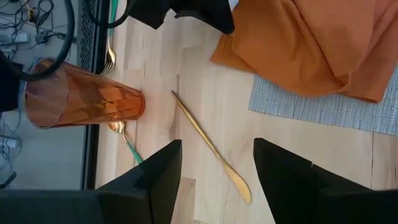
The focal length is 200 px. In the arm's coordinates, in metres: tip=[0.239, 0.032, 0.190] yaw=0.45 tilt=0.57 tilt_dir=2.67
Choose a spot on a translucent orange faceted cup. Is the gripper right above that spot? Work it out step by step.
Translucent orange faceted cup: pixel (81, 101)
Spot straight below the gripper: (257, 139)
Error right in the image ≈ -0.205 m
Error up in the image ≈ 0.049 m
Image right, in the arm's axes = (cos(yaw), sin(yaw)) = (cos(0.45), sin(0.45)) = (0.900, 0.435)
Image up, in the arm's axes = (-sin(yaw), cos(yaw)) = (-0.435, 0.900)
Move = error right * image right + error up * image up = -0.205 * (0.900, 0.435) + 0.049 * (-0.435, 0.900) = (-0.206, -0.045) m
New position = tip + move = (0.239, 0.032) + (-0.206, -0.045) = (0.033, -0.013) m
Distance to move = sqrt((-0.206)^2 + (-0.045)^2) = 0.211 m
Lined up (within 0.02 m)? 0.211 >= 0.02, so no
